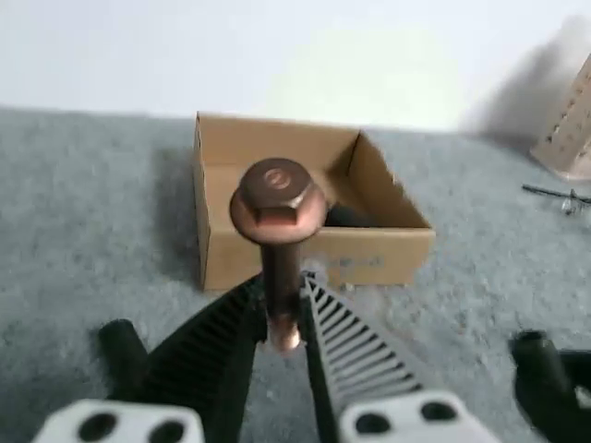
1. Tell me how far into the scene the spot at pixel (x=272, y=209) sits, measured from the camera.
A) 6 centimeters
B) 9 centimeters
B) 9 centimeters
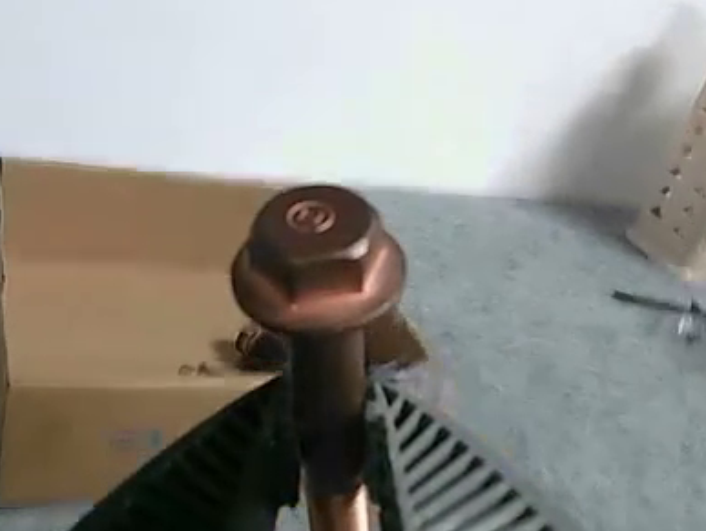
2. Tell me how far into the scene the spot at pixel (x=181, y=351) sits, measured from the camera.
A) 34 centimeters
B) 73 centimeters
A) 34 centimeters
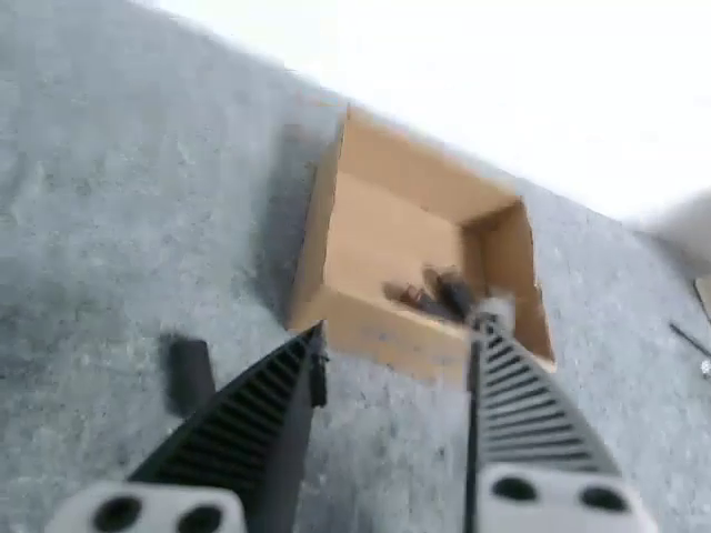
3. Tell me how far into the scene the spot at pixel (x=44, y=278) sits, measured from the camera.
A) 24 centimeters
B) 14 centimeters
A) 24 centimeters
